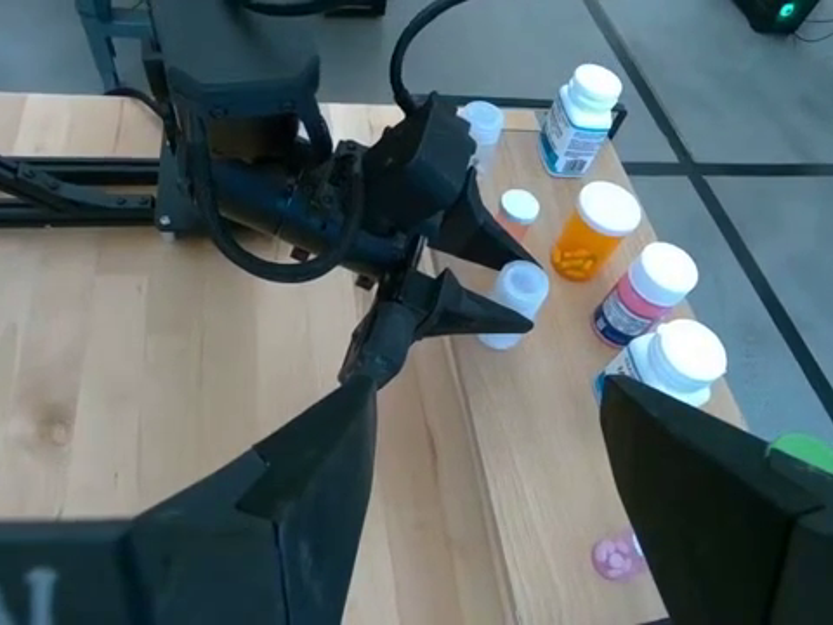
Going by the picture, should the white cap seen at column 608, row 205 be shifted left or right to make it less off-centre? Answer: Left
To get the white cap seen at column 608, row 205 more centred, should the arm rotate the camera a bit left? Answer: No
